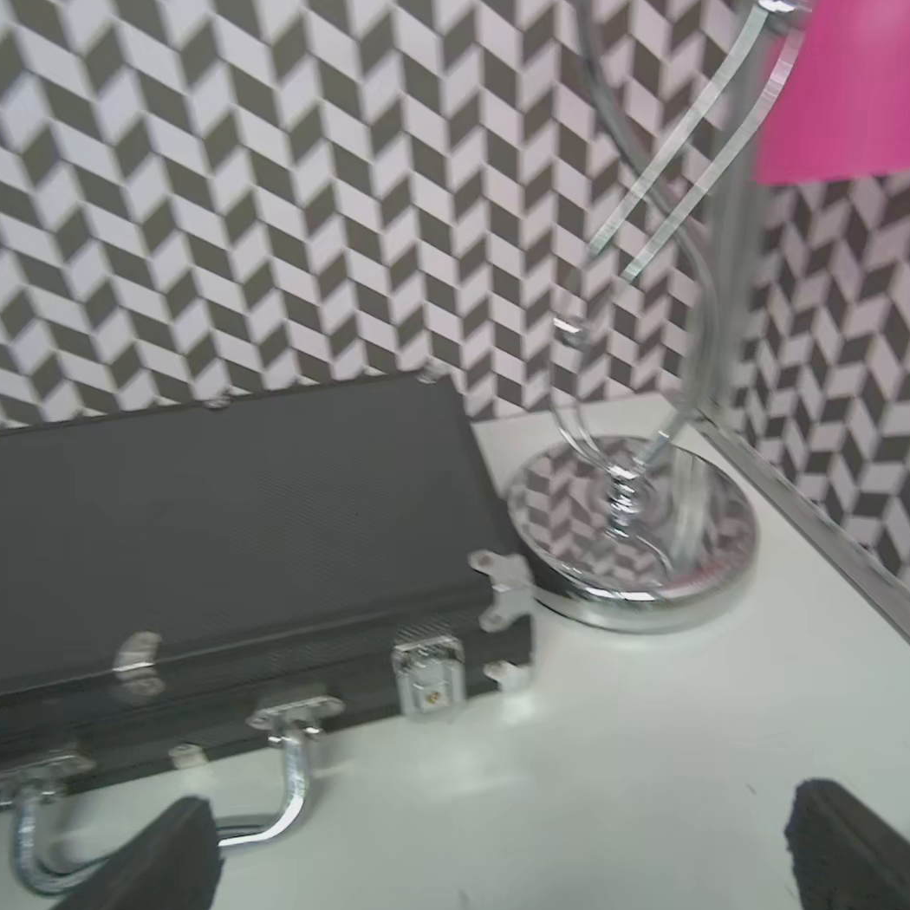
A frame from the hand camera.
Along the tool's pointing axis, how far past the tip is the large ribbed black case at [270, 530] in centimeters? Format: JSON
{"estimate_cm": 19.4}

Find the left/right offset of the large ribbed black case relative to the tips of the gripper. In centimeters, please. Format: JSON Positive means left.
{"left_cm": 8.7}

